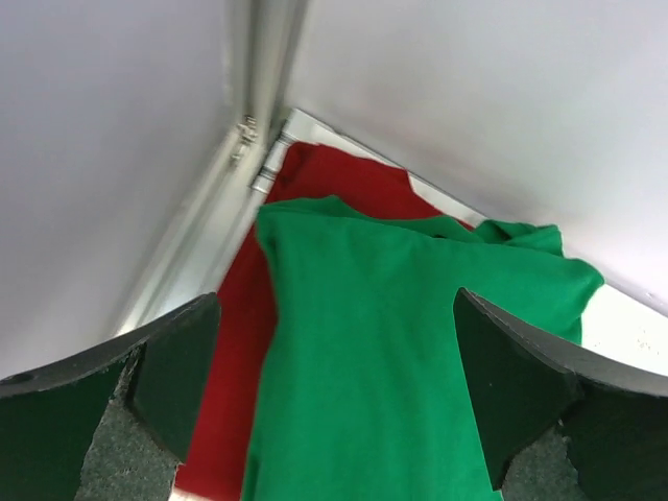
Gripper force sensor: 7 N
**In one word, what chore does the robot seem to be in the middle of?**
Laundry

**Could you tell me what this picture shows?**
A gripper's two dark fingers reach over a green piece of fabric lying on top of a dark red one, on a white surface between pale grey panels.

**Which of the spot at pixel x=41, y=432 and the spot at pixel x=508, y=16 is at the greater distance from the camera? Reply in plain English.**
I'd go with the spot at pixel x=508, y=16.

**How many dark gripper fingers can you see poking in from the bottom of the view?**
Two fingers

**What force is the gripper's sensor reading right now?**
The gripper force sensor reads 7 N.

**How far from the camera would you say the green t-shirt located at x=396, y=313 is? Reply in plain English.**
23.9 centimetres or so.

